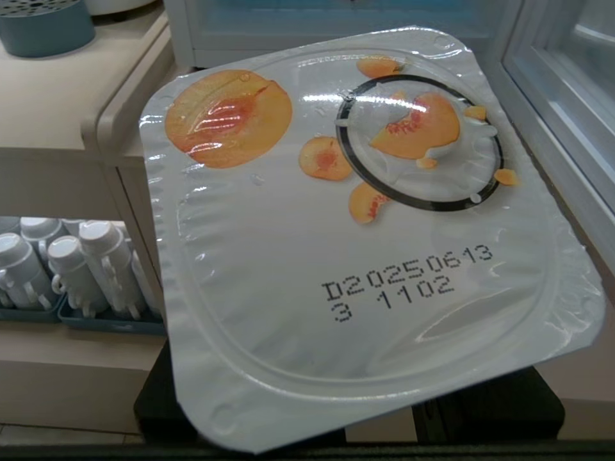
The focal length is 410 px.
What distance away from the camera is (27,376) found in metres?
0.814

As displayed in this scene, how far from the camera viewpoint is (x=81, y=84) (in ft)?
1.555

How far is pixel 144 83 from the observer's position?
43.7 centimetres

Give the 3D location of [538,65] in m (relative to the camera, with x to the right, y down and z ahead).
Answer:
(0.214, -0.153, 0.396)

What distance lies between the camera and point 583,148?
0.294 meters

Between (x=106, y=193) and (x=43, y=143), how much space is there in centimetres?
7.4

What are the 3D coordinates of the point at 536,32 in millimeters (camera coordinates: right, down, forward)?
(216, -187, 402)

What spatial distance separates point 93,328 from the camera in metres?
0.803

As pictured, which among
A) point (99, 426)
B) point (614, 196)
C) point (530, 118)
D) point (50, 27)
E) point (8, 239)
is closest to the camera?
point (614, 196)

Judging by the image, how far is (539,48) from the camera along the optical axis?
40.7cm

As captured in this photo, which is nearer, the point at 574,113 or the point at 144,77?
the point at 574,113

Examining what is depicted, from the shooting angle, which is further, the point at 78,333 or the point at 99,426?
the point at 99,426

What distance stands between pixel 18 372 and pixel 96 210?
1.878ft

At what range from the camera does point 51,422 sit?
1.017 m

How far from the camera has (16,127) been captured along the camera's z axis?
1.342 ft

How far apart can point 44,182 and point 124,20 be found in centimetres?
33.5

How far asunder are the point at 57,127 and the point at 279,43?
24.8cm
